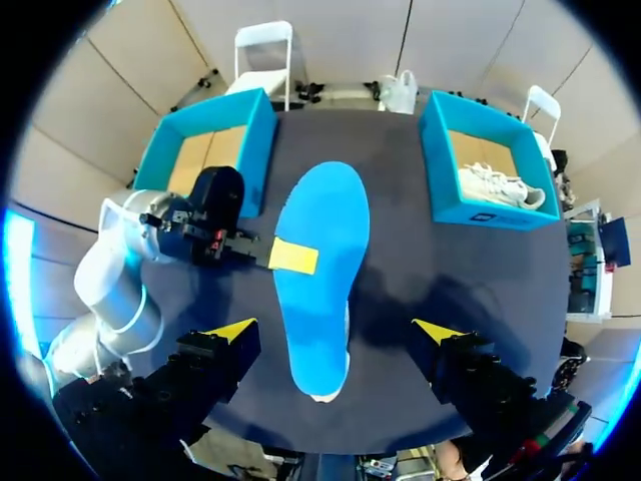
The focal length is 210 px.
In this picture, how far from the camera is pixel (335,226)?
A. 0.40 m B. 0.19 m
Answer: B
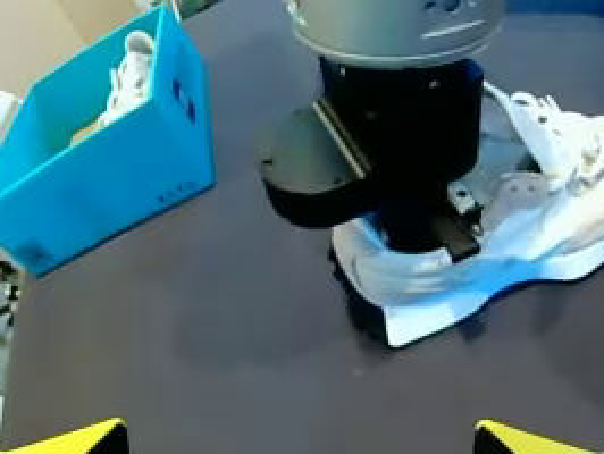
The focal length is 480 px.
In this picture, how far from the camera is pixel (53,232)?
A. 0.34 m B. 1.48 m C. 0.56 m D. 0.91 m
Answer: C
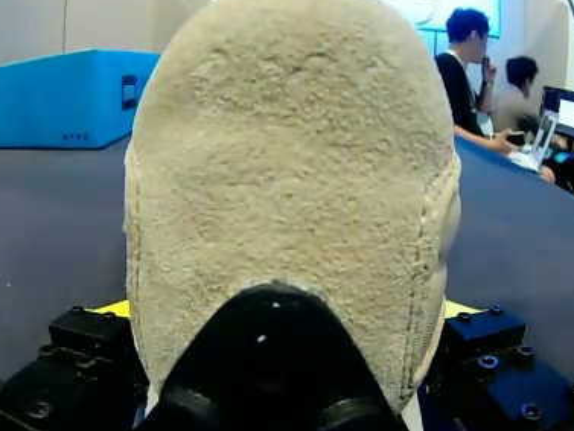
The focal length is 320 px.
In this picture, how far from the camera is pixel (17,154)?
A. 1.52 m B. 0.74 m C. 0.17 m D. 0.36 m
Answer: D
